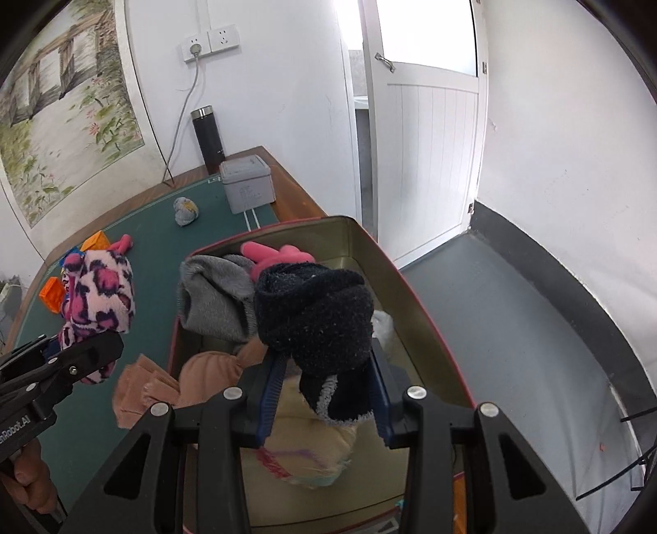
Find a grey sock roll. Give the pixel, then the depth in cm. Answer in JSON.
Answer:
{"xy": [214, 300], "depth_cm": 16.4}

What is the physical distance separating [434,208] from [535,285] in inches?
30.18

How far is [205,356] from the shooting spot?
134 millimetres

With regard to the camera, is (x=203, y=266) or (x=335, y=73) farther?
(x=335, y=73)

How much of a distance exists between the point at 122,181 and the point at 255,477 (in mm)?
910

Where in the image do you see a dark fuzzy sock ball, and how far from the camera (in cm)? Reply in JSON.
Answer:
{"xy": [316, 316], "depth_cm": 9.4}

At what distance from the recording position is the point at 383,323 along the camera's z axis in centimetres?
18.3

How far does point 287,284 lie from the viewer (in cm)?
10.2

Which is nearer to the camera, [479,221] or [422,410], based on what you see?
[422,410]

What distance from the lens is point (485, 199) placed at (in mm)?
1227

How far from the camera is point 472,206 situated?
133.1 centimetres

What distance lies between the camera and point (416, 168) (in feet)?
3.044

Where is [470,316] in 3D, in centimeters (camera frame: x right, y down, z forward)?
(70.3, 17.5, 105.3)

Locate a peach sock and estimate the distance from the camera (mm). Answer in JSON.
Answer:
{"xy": [210, 378], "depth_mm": 122}

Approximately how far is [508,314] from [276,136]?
1300 millimetres

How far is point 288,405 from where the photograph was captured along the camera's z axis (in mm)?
121

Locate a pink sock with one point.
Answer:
[282, 259]

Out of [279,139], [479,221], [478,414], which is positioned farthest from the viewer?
[479,221]

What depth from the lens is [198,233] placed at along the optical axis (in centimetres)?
36.9

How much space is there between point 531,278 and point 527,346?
17.59 inches

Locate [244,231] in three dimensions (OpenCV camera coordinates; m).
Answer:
(-0.116, -0.071, 0.353)
